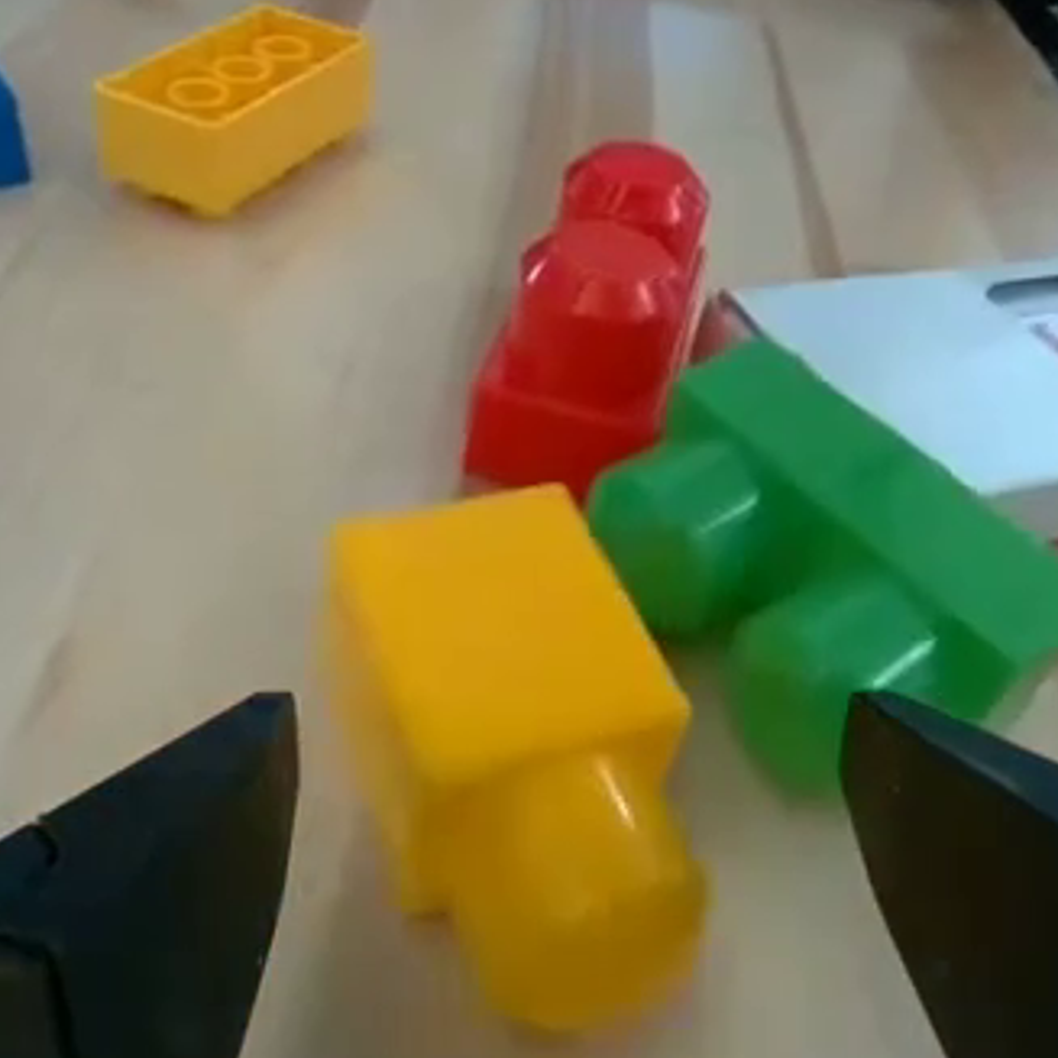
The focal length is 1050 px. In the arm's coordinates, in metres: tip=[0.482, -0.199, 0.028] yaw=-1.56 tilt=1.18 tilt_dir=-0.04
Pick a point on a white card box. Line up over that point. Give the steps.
White card box: pixel (1004, 389)
Spot straight below the gripper: (588, 742)
Gap right in the picture ≈ 0.079 m
Gap up in the picture ≈ 0.086 m
Picture right, in the arm's axes = (cos(yaw), sin(yaw)) = (cos(-1.56), sin(-1.56)) = (0.011, -1.000)
Picture up, in the arm's axes = (-sin(yaw), cos(yaw)) = (1.000, 0.011)
Move = gap right × picture right + gap up × picture up = 0.079 × (0.011, -1.000) + 0.086 × (1.000, 0.011) = (0.087, -0.078) m
Target = tip + move = (0.482, -0.199) + (0.087, -0.078) = (0.569, -0.277) m
Distance to move = √(0.087² + (-0.078)²) = 0.117 m
Already lined up (within 0.02 m)? 0.117 ≥ 0.02, so no
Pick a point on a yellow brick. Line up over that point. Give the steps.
Yellow brick: pixel (503, 745)
Spot straight below the gripper: (588, 742)
Gap right in the picture ≈ -0.009 m
Gap up in the picture ≈ -0.001 m
Picture right, in the arm's axes = (cos(yaw), sin(yaw)) = (cos(-1.56), sin(-1.56)) = (0.011, -1.000)
Picture up, in the arm's axes = (-sin(yaw), cos(yaw)) = (1.000, 0.011)
Move = gap right × picture right + gap up × picture up = -0.009 × (0.011, -1.000) + (-0.001) × (1.000, 0.011) = (-0.001, 0.009) m
Target = tip + move = (0.482, -0.199) + (-0.001, 0.009) = (0.481, -0.190) m
Distance to move = √((-0.001)² + 0.009²) = 0.009 m
Already lined up (within 0.02 m)? 0.009 < 0.02, so yes
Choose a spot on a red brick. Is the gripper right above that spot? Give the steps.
Red brick: pixel (580, 308)
Spot straight below the gripper: (588, 742)
Gap right in the picture ≈ 0.002 m
Gap up in the picture ≈ 0.075 m
Picture right, in the arm's axes = (cos(yaw), sin(yaw)) = (cos(-1.56), sin(-1.56)) = (0.011, -1.000)
Picture up, in the arm's axes = (-sin(yaw), cos(yaw)) = (1.000, 0.011)
Move = gap right × picture right + gap up × picture up = 0.002 × (0.011, -1.000) + 0.075 × (1.000, 0.011) = (0.075, -0.001) m
Target = tip + move = (0.482, -0.199) + (0.075, -0.001) = (0.557, -0.200) m
Distance to move = √(0.075² + (-0.001)²) = 0.075 m
Lined up (within 0.02 m)? 0.075 ≥ 0.02, so no
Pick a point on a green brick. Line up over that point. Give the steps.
Green brick: pixel (842, 567)
Spot straight below the gripper: (588, 742)
Gap right in the picture ≈ 0.036 m
Gap up in the picture ≈ 0.034 m
Picture right, in the arm's axes = (cos(yaw), sin(yaw)) = (cos(-1.56), sin(-1.56)) = (0.011, -1.000)
Picture up, in the arm's axes = (-sin(yaw), cos(yaw)) = (1.000, 0.011)
Move = gap right × picture right + gap up × picture up = 0.036 × (0.011, -1.000) + 0.034 × (1.000, 0.011) = (0.034, -0.036) m
Target = tip + move = (0.482, -0.199) + (0.034, -0.036) = (0.516, -0.235) m
Distance to move = √(0.034² + (-0.036)²) = 0.050 m
Already lined up (within 0.02 m)? 0.050 ≥ 0.02, so no
